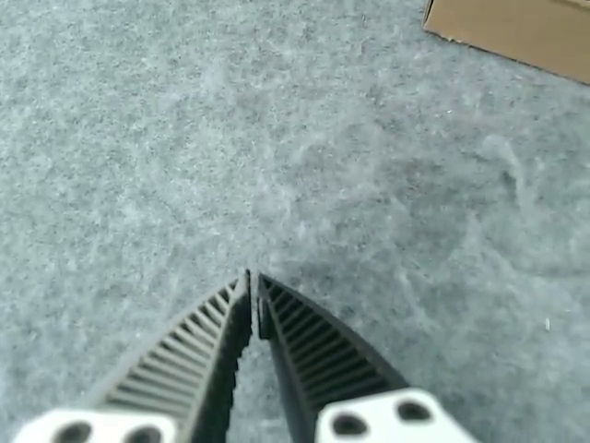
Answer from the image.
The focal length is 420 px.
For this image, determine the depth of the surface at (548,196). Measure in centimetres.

15.6cm

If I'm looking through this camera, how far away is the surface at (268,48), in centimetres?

18.6cm

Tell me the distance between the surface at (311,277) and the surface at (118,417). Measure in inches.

3.6in

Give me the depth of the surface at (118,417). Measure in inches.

2.8in

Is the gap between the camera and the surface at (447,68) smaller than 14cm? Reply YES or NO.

NO

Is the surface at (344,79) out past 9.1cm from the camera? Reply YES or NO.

YES

